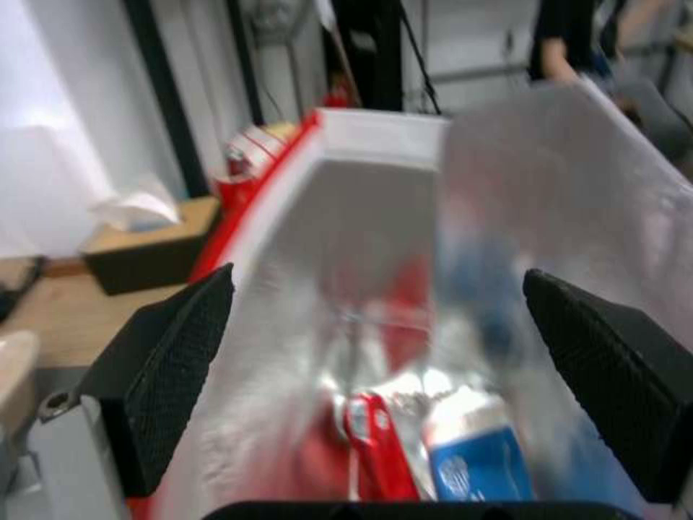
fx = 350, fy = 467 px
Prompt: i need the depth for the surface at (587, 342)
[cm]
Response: Its depth is about 9.0 cm.

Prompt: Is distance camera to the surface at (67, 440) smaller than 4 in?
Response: Yep.

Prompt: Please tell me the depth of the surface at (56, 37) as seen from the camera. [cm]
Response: Close to 62.7 cm.

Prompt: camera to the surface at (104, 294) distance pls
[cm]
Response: The surface at (104, 294) sits about 58.2 cm away.

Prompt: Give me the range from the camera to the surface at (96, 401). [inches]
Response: I'd estimate 2.6 in.

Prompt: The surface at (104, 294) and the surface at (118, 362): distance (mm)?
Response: Straight line: 624 mm.

